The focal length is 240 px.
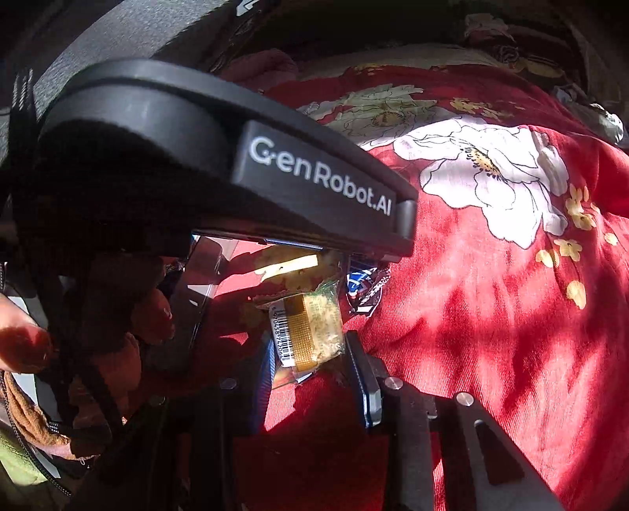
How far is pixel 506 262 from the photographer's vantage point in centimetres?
10.3

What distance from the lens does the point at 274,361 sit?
10.9 cm

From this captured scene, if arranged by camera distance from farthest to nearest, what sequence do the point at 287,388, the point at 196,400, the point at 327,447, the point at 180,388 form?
1. the point at 180,388
2. the point at 287,388
3. the point at 327,447
4. the point at 196,400

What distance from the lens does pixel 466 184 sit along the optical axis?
0.413 ft

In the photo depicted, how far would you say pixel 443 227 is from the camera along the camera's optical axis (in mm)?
124

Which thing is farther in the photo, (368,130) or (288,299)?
(368,130)

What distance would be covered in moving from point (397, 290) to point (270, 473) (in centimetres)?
11.7

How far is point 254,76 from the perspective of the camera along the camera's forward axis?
66.8 centimetres

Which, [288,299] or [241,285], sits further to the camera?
[241,285]

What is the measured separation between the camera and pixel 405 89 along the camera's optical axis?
277 millimetres

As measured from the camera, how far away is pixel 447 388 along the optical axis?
0.268 ft

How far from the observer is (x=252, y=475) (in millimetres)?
92

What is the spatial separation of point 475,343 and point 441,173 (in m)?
0.11

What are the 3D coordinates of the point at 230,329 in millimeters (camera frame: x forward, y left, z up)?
(155, 55, -37)

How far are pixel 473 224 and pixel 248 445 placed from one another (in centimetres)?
17.8

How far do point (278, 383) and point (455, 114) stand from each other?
0.940 ft

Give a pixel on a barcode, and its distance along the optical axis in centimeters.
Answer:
(284, 335), 10.7 centimeters

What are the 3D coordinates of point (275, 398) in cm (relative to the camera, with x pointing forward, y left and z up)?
(11.5, 1.9, -6.5)
